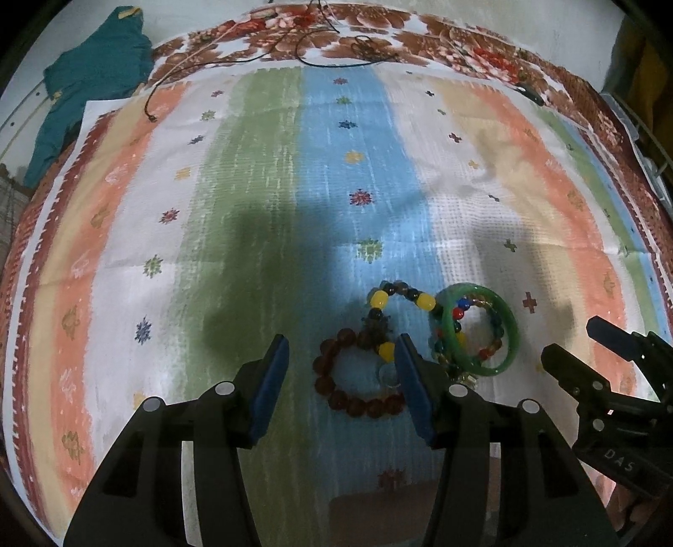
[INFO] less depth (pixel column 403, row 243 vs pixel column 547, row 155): pixel column 403, row 243
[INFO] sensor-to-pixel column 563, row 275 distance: 7.8in
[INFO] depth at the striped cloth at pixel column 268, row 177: 9.0in
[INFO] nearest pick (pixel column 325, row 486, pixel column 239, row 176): pixel column 325, row 486
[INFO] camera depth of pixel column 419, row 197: 8.8in
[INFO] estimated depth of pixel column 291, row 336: 6.8in
